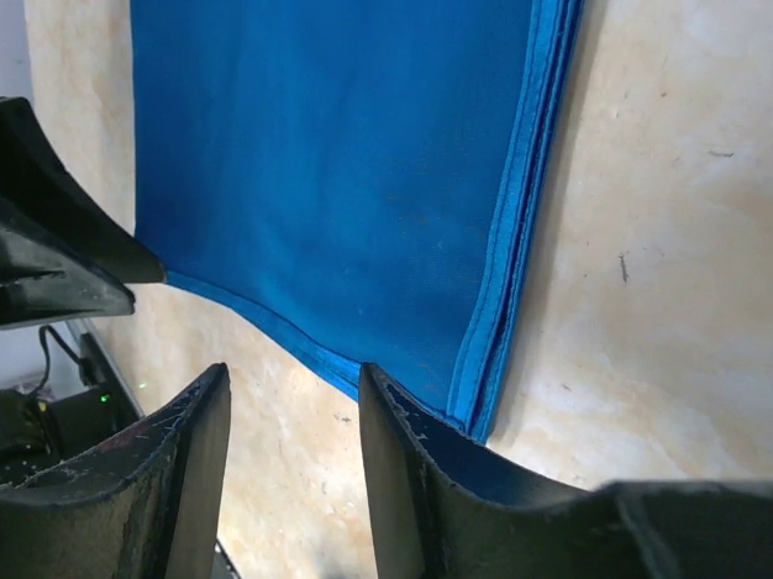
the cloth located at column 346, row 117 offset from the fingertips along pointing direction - 10 centimetres
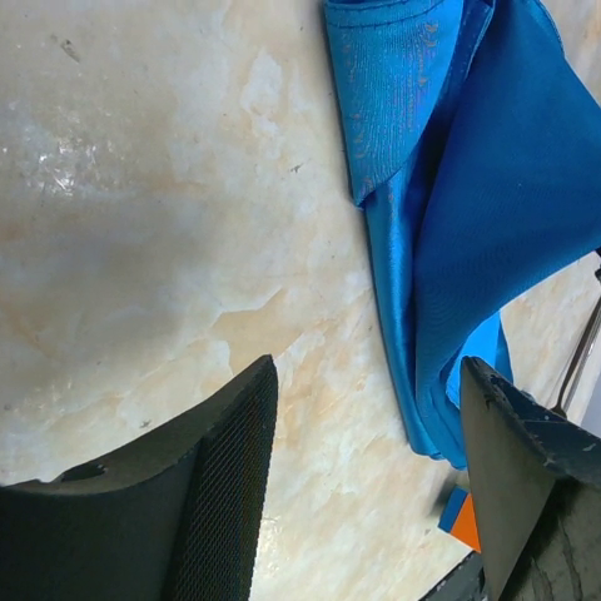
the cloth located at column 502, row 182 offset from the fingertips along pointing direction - 9 centimetres
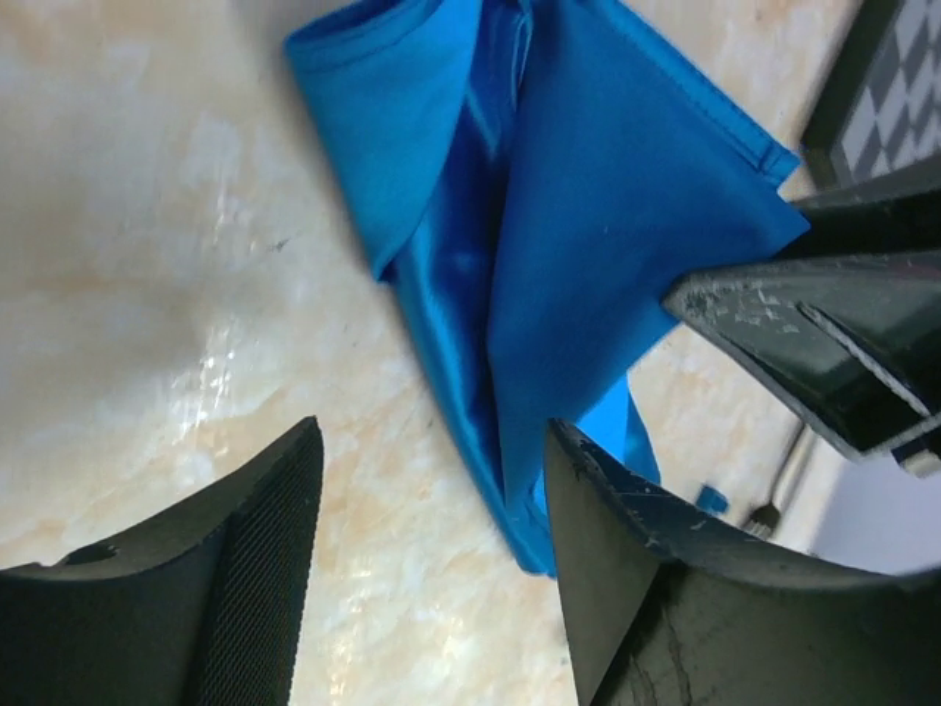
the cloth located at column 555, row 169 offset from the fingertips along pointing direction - 7 centimetres
